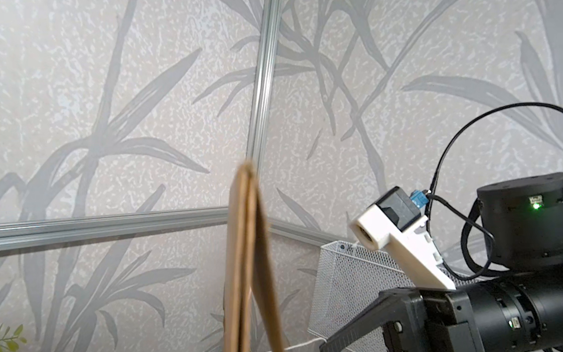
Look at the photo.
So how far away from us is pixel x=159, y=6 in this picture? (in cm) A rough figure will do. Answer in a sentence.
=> In this image, the depth of pixel x=159, y=6 is roughly 63 centimeters.
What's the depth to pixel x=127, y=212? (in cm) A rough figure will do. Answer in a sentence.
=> The estimated depth of pixel x=127, y=212 from the camera is 61 centimeters.
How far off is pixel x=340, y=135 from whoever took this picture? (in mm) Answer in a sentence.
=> Pixel x=340, y=135 has a depth from the camera of 804 millimeters.
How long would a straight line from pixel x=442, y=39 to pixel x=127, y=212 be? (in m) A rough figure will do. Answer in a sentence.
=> Taking depth into account, pixel x=442, y=39 and pixel x=127, y=212 are 0.67 meters apart.
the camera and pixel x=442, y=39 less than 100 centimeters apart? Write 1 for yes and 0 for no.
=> 1
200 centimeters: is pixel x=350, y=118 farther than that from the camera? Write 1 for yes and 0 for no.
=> 0
